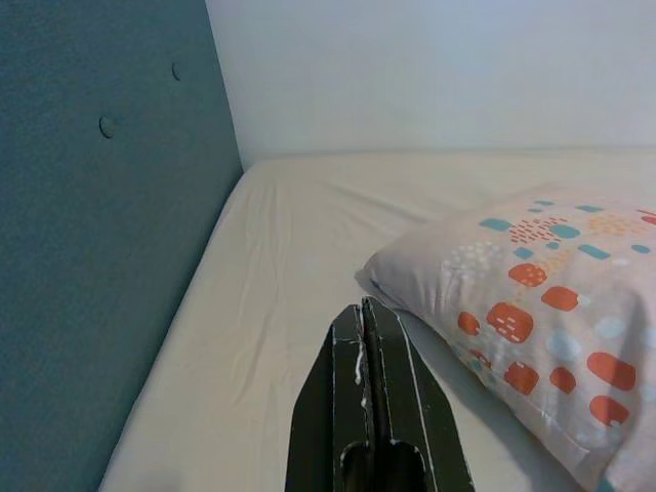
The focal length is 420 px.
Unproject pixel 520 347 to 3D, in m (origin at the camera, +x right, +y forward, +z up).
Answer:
(0.183, 0.402, -0.099)

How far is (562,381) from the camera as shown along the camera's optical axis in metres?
0.368

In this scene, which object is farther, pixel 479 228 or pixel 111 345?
pixel 479 228

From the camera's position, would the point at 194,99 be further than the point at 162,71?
Yes

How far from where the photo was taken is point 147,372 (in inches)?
20.03

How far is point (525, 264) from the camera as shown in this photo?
0.452 meters

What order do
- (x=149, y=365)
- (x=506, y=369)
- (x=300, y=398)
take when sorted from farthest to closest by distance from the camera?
(x=149, y=365) > (x=506, y=369) > (x=300, y=398)

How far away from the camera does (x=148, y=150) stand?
0.534 meters

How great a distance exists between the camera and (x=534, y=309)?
412 mm

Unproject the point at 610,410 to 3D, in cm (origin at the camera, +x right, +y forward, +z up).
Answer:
(22.6, 33.6, -13.3)

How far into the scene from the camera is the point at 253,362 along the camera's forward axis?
0.509 m

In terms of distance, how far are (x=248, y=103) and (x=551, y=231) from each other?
2.149 feet

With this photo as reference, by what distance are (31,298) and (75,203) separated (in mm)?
99

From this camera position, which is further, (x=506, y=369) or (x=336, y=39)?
(x=336, y=39)

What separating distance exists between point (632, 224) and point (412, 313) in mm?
272

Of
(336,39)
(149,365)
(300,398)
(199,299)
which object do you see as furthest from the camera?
(336,39)

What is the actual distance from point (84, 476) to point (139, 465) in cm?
4.6

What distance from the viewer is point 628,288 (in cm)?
38.4

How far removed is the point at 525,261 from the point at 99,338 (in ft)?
1.475

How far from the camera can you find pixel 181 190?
641mm

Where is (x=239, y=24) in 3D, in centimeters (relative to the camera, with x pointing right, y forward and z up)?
(-17.2, 80.4, 42.4)

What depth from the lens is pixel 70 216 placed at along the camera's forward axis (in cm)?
38.6

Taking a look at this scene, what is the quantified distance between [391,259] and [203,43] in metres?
0.525
